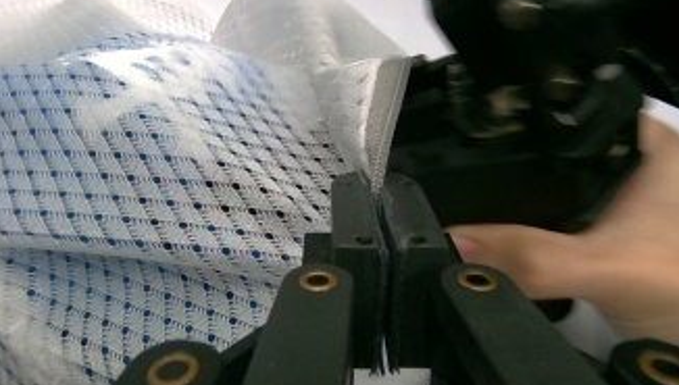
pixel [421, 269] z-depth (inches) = 3.2
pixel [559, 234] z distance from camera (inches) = 5.5
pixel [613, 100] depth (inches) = 4.8
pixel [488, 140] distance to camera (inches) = 5.5
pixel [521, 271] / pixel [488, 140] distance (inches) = 1.6
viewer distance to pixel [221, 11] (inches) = 13.9
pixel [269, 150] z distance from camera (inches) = 6.1
